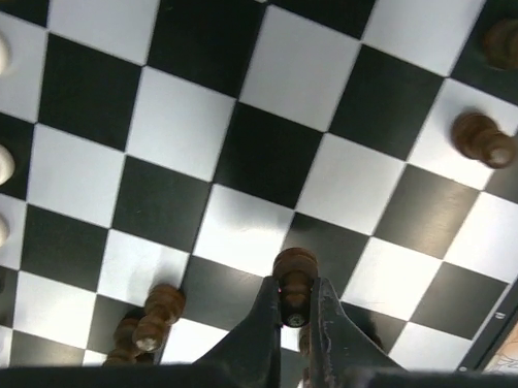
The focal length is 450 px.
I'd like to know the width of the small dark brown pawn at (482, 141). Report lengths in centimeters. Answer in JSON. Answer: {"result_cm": 1.3}
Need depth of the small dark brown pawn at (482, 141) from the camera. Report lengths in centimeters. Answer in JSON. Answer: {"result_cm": 13.8}
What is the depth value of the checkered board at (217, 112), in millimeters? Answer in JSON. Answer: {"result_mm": 153}
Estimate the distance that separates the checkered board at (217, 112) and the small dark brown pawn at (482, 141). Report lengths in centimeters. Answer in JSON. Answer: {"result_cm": 8.7}
